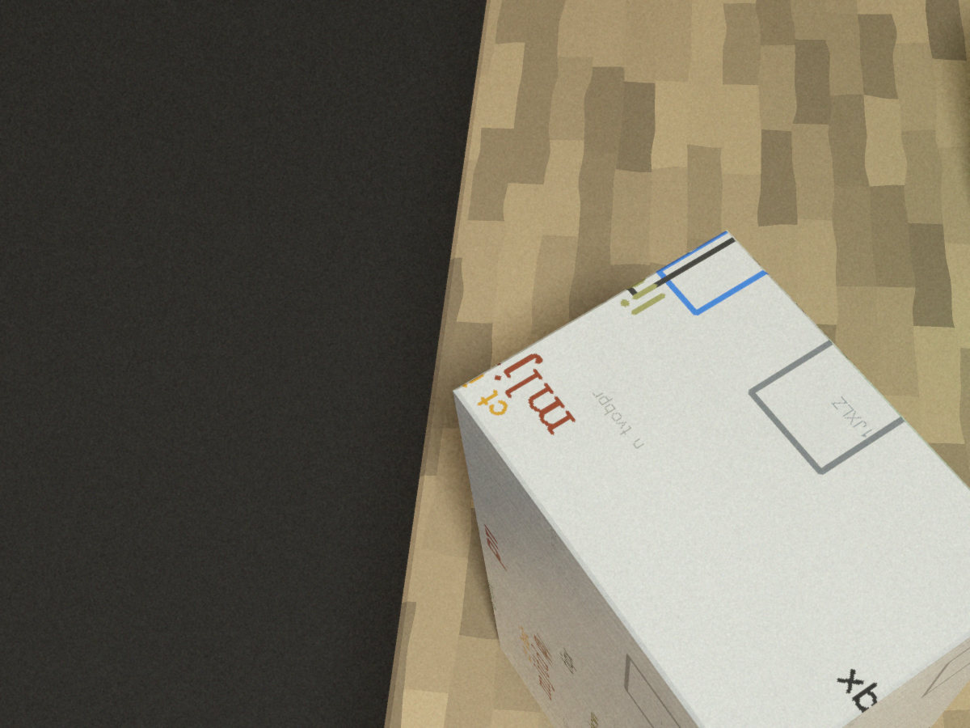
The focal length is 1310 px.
estimated depth of the spot at 505,561 ... 31 centimeters
the spot at 230,435 to the spot at 238,513 dist ... 8 centimeters
camera-to-spot at 479,481 distance ... 29 centimeters
depth of the spot at 644,297 ... 27 centimeters
the spot at 238,513 range from camera ... 118 centimeters
